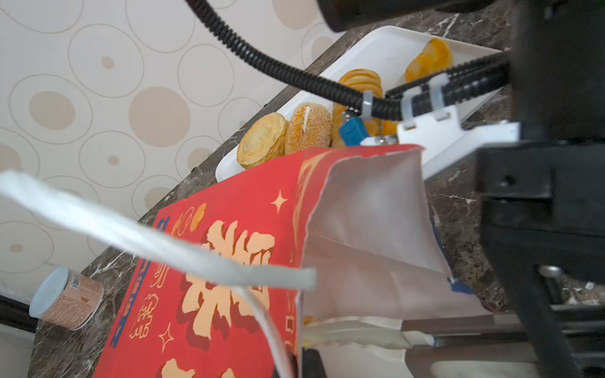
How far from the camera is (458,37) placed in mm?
446

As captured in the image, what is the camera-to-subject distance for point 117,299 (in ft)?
1.532

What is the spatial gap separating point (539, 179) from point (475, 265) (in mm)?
207

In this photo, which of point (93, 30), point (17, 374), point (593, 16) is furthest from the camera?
point (17, 374)

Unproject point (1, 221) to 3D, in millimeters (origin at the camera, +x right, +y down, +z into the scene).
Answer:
(-512, 52, 506)

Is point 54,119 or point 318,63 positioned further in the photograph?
point 318,63

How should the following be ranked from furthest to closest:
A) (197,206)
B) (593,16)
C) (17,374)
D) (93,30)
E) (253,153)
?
1. (17,374)
2. (93,30)
3. (253,153)
4. (197,206)
5. (593,16)

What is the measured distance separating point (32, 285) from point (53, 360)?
7.60 inches

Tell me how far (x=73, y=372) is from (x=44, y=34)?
1.490ft

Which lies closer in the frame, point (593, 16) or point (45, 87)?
point (593, 16)

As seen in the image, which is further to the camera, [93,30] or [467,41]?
[93,30]

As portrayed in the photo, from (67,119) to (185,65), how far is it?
0.682ft

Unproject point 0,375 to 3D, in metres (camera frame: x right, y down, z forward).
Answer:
(-0.504, 0.291, 0.491)

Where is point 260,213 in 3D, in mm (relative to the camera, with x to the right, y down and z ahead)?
(-19, 11, 139)

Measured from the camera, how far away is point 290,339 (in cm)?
8.8

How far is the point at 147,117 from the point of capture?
1.803ft

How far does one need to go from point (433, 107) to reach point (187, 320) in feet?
0.436

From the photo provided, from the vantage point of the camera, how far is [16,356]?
531 mm

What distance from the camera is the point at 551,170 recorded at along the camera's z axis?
8.2 cm

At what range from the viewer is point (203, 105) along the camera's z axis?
0.587m

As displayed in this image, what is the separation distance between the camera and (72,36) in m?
0.453

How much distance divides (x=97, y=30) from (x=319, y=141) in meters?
0.385

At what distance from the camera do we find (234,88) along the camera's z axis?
60.2 cm
